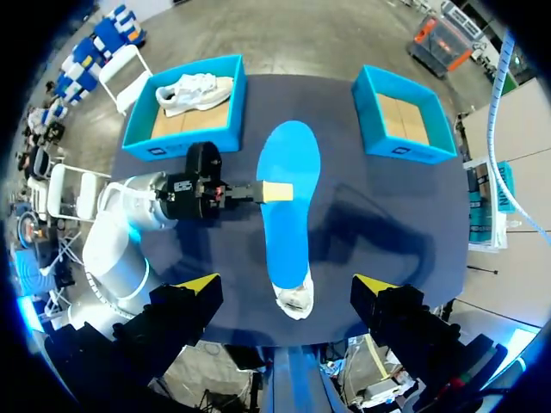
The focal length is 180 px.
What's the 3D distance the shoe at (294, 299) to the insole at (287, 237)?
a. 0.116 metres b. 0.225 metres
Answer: b. 0.225 metres
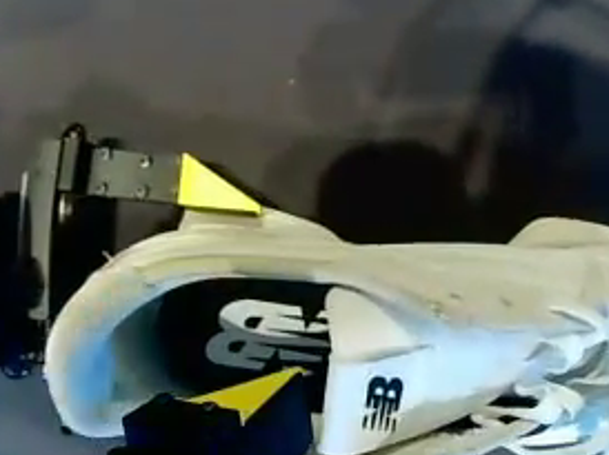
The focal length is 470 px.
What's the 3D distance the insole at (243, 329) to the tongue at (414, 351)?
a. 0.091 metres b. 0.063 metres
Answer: a. 0.091 metres
